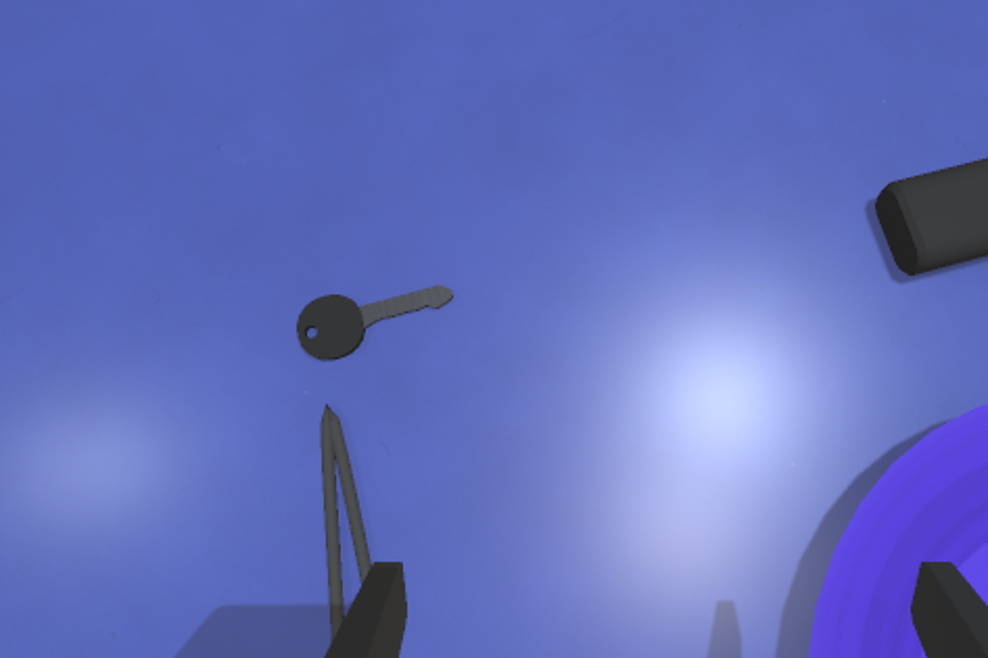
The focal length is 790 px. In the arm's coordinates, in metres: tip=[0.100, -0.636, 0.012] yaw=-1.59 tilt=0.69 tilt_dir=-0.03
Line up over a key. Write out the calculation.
Key: pixel (354, 320)
Where the gripper would land if lowered straight down: (627, 549)
Gap right in the image: about -0.084 m
Gap up in the image: about 0.067 m
Image right, in the arm's axes = (cos(yaw), sin(yaw)) = (cos(-1.59), sin(-1.59)) = (-0.019, -1.000)
Image up, in the arm's axes = (-sin(yaw), cos(yaw)) = (1.000, -0.019)
Move = gap right * image right + gap up * image up = -0.084 * (-0.019, -1.000) + 0.067 * (1.000, -0.019) = (0.069, 0.083) m
Goal = tip + move = (0.100, -0.636) + (0.069, 0.083) = (0.169, -0.553) m
Length of the move = sqrt(0.069^2 + 0.083^2) = 0.108 m
Lined up already (within 0.02 m)? 0.108 >= 0.02, so no
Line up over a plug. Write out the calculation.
Plug: pixel (966, 212)
Where the gripper would land if lowered straight down: (627, 549)
Gap right in the image: about 0.105 m
Gap up in the image: about 0.099 m
Image right, in the arm's axes = (cos(yaw), sin(yaw)) = (cos(-1.59), sin(-1.59)) = (-0.019, -1.000)
Image up, in the arm's axes = (-sin(yaw), cos(yaw)) = (1.000, -0.019)
Move = gap right * image right + gap up * image up = 0.105 * (-0.019, -1.000) + 0.099 * (1.000, -0.019) = (0.097, -0.107) m
Goal = tip + move = (0.100, -0.636) + (0.097, -0.107) = (0.197, -0.743) m
Length of the move = sqrt(0.097^2 + (-0.107)^2) = 0.144 m
Lined up already (within 0.02 m)? 0.144 >= 0.02, so no
